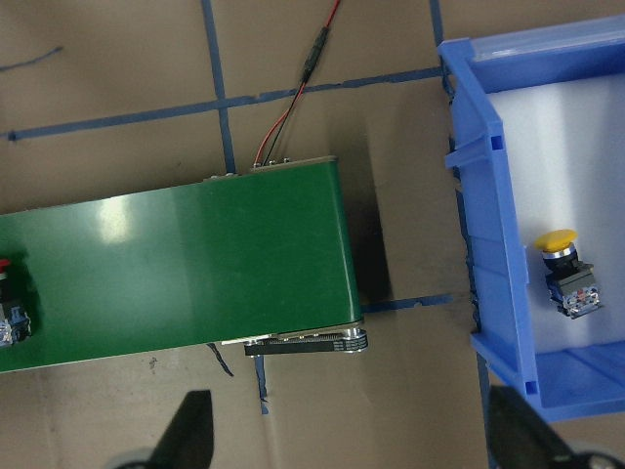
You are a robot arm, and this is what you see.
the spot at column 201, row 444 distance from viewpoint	13.2 centimetres
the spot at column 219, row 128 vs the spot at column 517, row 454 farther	the spot at column 219, row 128
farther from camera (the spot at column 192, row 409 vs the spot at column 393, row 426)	the spot at column 393, row 426
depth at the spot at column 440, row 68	47.1 centimetres
